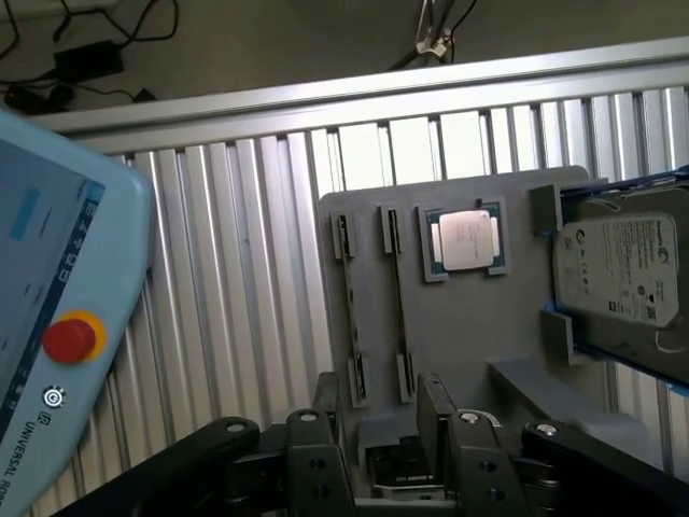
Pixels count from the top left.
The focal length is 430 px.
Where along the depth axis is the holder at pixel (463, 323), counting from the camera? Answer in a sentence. Seen from the camera, the holder at pixel (463, 323) lies at a depth of 0.327 metres.
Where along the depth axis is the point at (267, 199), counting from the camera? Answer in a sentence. Seen from the camera, the point at (267, 199) lies at a depth of 0.334 metres.
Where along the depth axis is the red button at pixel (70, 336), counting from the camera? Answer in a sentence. Seen from the camera, the red button at pixel (70, 336) lies at a depth of 0.282 metres.
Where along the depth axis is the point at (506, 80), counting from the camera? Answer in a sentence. Seen from the camera, the point at (506, 80) lies at a depth of 0.330 metres.
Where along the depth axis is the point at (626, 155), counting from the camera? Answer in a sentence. Seen from the camera, the point at (626, 155) lies at a depth of 0.329 metres.
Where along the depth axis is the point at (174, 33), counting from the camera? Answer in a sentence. Seen from the camera, the point at (174, 33) lies at a depth of 1.156 metres.
